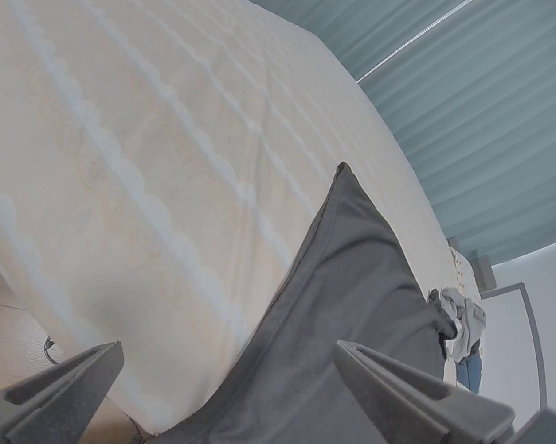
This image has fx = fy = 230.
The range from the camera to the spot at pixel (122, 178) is 118 mm.
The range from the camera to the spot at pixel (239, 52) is 297 mm.
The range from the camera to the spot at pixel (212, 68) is 229 mm.
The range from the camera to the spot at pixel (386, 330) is 276 mm.
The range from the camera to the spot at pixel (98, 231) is 99 mm.
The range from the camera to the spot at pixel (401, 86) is 1302 mm.
